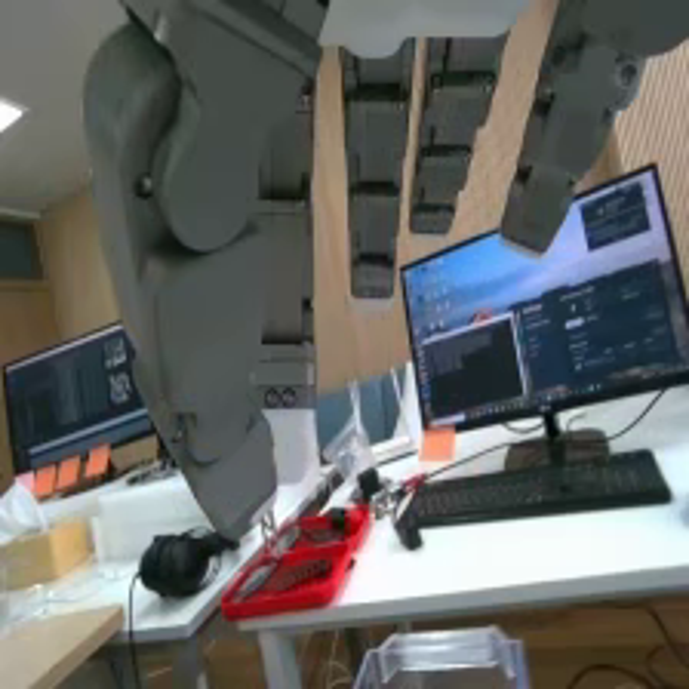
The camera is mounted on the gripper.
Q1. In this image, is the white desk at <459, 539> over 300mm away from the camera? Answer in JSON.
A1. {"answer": true}

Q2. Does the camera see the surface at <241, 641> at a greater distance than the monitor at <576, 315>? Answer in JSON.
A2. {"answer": true}

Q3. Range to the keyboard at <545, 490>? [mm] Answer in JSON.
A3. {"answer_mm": 733}

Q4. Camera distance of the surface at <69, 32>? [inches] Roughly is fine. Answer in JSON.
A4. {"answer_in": 112}

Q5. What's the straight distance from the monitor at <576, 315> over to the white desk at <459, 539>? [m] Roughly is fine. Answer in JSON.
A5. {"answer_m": 0.43}

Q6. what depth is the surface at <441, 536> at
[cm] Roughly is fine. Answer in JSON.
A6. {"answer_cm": 74}

